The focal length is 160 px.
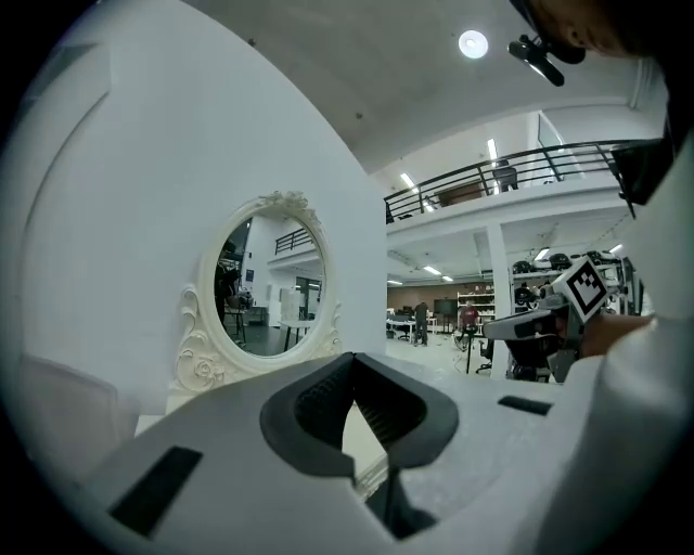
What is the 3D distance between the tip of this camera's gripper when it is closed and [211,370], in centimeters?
54.0

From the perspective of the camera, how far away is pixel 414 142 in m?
3.505

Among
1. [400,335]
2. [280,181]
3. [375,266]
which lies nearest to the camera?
[280,181]

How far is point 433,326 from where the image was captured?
5.911 m

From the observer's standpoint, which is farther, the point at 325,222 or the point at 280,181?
the point at 325,222

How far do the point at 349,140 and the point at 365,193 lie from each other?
15.374ft

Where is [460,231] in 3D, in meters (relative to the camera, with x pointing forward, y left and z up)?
(2.421, -1.881, 0.735)

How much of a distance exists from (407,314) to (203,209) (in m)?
6.509

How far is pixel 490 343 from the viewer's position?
8.055 feet

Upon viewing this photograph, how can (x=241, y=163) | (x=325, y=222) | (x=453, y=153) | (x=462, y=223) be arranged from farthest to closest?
(x=453, y=153), (x=462, y=223), (x=325, y=222), (x=241, y=163)

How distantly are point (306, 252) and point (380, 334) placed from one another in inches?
29.78

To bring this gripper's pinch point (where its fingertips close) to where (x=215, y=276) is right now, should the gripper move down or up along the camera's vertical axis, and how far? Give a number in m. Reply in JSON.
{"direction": "up", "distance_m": 0.046}

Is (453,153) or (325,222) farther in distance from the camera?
(453,153)

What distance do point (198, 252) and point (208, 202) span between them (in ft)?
0.558

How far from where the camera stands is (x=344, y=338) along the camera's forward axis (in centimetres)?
80.9

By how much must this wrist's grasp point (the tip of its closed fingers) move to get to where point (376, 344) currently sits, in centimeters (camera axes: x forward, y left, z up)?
(93.8, -17.6, -42.0)

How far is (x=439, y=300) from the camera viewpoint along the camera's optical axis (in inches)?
232.62

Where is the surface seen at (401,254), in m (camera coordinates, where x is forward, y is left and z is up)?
(4.483, -1.477, 0.578)

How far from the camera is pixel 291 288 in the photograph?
65.0 cm

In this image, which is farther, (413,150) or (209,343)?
(413,150)

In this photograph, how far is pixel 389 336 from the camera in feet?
20.420

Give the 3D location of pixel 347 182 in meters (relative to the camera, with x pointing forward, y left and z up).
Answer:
(0.964, 0.013, 0.590)

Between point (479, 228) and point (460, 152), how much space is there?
10.175 ft

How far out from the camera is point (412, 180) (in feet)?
16.072

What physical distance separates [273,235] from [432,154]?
526.1 cm

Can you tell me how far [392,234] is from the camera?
345.8 cm

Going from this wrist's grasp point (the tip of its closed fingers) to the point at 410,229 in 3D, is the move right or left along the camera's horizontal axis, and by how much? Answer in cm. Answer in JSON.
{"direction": "right", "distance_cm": 122.3}
